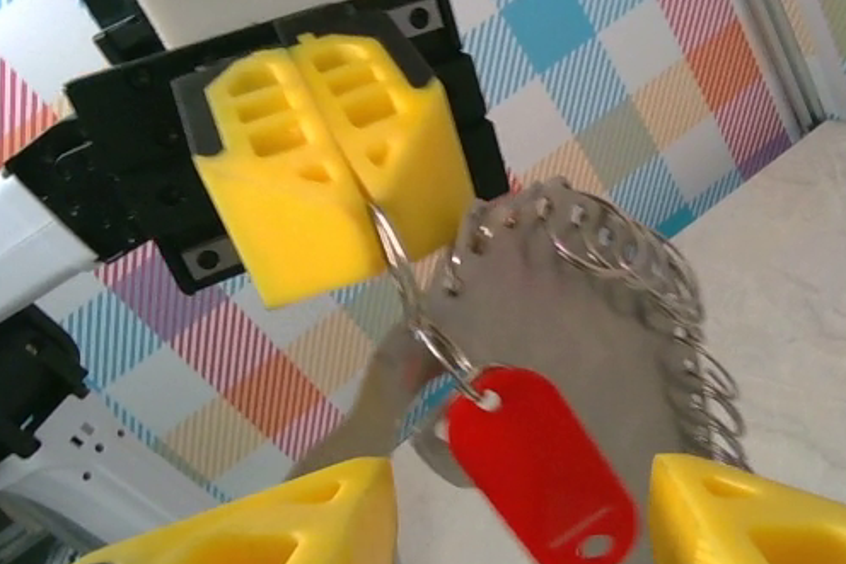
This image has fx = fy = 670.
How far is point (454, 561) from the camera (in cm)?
60.9
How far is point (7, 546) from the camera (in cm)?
108.2
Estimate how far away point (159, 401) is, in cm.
76.4
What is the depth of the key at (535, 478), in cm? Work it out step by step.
Real size ~ 2.2 cm
Opposite edges: (495, 508), (590, 439)
Size in the image = sqrt((590 - 495)**2 + (508 - 439)**2) = 117 px
Depth = focal length * real size / size in the image = 670 * 2.2 / 117 = 12.6 cm
